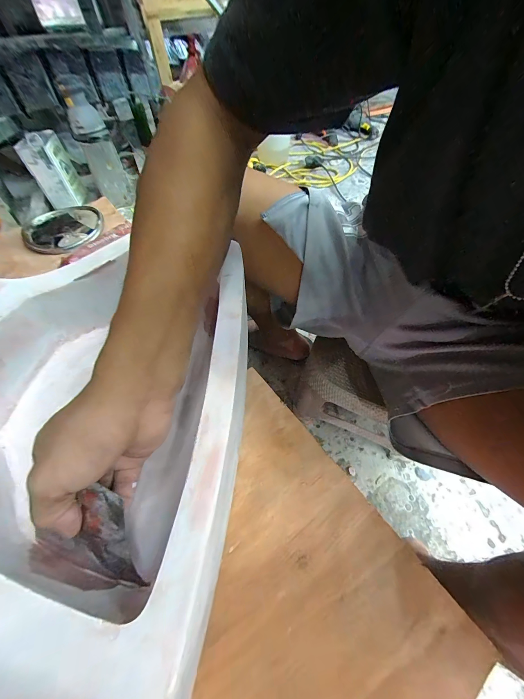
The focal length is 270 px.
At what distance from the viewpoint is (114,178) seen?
44.38 inches

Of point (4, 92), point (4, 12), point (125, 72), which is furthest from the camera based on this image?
point (4, 12)

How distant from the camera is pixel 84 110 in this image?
0.983 meters

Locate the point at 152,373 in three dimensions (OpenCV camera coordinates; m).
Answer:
(-0.080, 0.017, 0.198)

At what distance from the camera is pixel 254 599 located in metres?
0.256

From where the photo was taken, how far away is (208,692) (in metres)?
0.223

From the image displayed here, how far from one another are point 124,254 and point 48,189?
1190 millimetres

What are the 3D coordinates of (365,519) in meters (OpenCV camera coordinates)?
(0.108, 0.178, 0.286)

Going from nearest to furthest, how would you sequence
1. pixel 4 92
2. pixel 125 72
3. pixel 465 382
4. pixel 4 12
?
pixel 465 382 < pixel 4 92 < pixel 125 72 < pixel 4 12

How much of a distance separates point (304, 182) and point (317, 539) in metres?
1.330

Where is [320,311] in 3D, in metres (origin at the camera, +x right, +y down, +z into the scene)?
(0.092, -0.060, 0.434)

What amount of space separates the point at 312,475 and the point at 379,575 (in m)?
0.104

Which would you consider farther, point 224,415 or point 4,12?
point 4,12

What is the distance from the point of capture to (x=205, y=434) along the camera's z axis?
20.9 centimetres

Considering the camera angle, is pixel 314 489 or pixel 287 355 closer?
pixel 314 489

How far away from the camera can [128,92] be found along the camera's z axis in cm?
121.8

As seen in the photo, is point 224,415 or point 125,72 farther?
point 125,72

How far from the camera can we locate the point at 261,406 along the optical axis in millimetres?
359

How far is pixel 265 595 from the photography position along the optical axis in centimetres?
25.7

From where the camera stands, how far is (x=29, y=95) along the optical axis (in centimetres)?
118.3

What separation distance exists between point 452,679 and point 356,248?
1.490ft

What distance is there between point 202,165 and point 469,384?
0.329m
